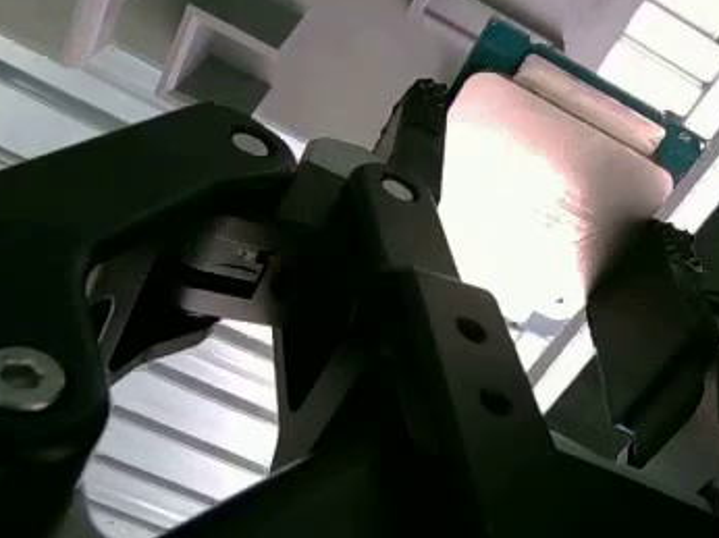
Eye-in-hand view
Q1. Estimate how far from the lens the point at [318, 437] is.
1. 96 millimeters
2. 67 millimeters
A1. 1

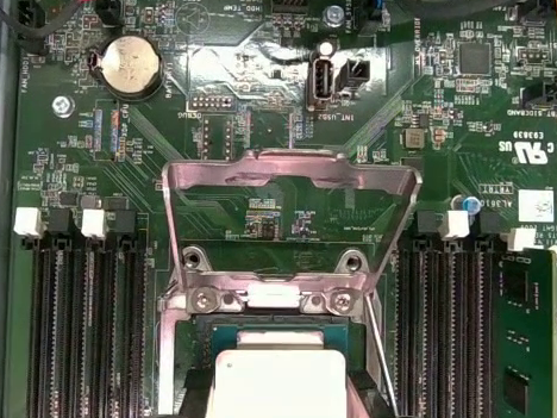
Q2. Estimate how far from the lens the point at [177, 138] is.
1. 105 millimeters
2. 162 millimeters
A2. 2

